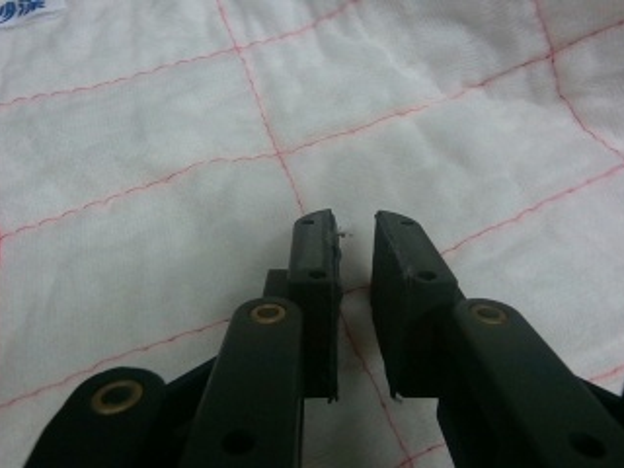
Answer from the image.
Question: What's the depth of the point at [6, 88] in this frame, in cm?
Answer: 14.3 centimetres

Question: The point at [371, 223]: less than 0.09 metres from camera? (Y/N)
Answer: N

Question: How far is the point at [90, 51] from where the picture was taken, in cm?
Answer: 15.0 centimetres

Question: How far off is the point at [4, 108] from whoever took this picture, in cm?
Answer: 14.0 centimetres

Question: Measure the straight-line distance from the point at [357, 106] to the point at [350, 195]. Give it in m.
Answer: 0.034 metres

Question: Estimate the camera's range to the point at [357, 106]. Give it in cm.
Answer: 13.9 centimetres

